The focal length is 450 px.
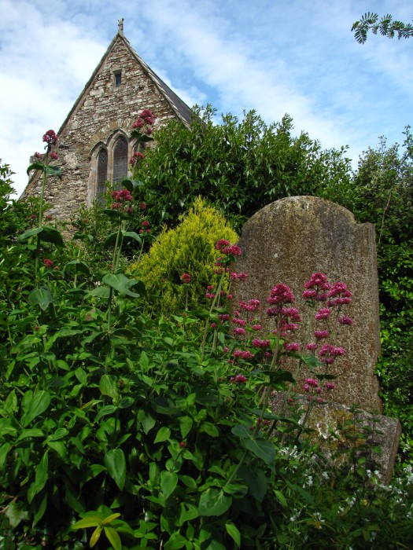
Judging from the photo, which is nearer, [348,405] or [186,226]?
[348,405]

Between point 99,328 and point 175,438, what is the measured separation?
2.53 feet

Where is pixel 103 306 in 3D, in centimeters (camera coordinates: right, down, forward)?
(-142, 44, 624)

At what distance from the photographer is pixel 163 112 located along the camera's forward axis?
12562 millimetres

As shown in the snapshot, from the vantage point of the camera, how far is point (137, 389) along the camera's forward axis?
7.75 ft

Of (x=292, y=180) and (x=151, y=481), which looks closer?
(x=151, y=481)

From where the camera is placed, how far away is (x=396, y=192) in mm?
7539

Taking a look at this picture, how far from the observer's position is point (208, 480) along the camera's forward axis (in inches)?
83.5

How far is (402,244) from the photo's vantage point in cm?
650

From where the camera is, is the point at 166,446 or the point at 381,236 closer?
the point at 166,446

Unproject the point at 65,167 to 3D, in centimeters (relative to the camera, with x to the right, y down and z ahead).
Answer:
(-463, -353, 1495)

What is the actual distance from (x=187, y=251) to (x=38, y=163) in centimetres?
409

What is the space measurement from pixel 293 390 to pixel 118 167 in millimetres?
11383

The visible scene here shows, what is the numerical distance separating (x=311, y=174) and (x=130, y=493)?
8383 mm

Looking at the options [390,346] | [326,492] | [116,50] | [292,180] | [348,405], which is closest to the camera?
[326,492]

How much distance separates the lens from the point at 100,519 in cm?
196

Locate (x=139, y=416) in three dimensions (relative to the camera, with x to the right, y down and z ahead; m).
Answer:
(-0.31, 0.67, 2.13)

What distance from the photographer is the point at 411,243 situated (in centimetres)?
657

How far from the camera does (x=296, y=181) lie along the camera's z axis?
364 inches

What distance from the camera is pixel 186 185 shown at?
934cm

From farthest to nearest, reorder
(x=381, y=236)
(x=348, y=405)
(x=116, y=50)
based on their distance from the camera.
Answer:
(x=116, y=50), (x=381, y=236), (x=348, y=405)

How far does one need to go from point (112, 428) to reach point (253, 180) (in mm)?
7721

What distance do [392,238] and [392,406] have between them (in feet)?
9.45
